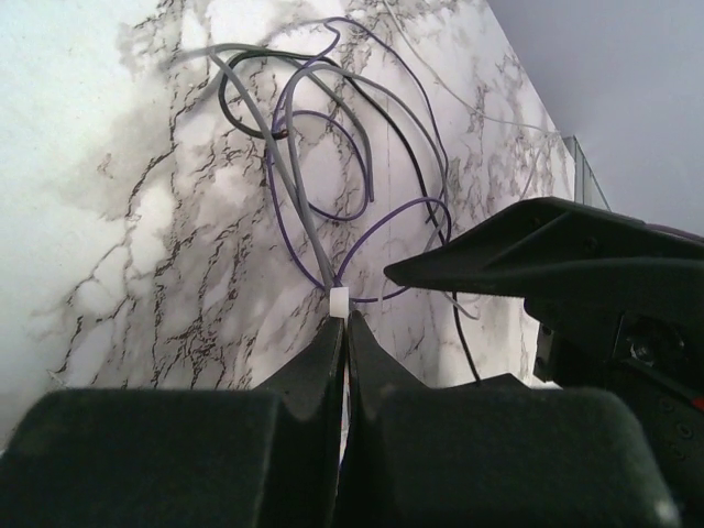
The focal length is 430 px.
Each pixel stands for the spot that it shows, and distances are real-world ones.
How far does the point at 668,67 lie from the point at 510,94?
0.27m

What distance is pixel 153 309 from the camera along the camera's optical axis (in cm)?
14.3

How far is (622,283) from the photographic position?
0.14m

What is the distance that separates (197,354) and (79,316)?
39 millimetres

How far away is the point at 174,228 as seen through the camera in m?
0.16

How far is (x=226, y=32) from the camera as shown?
19.8 cm

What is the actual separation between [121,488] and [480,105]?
1.423 ft

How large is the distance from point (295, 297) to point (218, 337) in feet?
0.13

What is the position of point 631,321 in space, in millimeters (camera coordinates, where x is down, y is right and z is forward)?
(23, 116, 176)

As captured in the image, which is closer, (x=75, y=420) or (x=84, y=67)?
(x=75, y=420)

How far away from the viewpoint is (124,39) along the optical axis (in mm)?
160

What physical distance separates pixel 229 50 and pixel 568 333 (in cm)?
20.3

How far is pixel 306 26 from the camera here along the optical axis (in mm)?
244

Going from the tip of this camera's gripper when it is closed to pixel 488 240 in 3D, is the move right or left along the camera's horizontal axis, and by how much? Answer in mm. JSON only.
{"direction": "right", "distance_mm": 66}

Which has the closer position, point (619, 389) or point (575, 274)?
point (575, 274)

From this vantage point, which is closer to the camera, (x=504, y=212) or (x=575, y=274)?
(x=575, y=274)

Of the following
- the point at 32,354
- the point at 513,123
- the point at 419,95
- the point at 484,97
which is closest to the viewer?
the point at 32,354

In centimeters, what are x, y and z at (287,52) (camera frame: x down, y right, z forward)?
(-11.2, -3.4, 22.5)

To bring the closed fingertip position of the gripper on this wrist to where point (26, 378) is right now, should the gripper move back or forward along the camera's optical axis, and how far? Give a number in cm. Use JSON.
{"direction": "back", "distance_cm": 3.5}

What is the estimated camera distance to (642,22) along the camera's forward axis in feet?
1.78

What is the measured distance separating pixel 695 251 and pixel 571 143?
59.8 cm

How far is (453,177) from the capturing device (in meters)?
0.33

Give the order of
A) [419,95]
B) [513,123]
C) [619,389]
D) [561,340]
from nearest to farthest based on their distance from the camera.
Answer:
[619,389] → [561,340] → [419,95] → [513,123]

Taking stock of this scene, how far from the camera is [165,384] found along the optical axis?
13.9 cm

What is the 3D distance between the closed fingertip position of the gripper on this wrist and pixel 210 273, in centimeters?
5.0

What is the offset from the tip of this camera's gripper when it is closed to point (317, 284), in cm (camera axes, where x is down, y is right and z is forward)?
(-0.9, -0.9, 4.9)

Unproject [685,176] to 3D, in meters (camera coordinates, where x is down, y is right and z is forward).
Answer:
(-0.138, 0.519, 0.661)
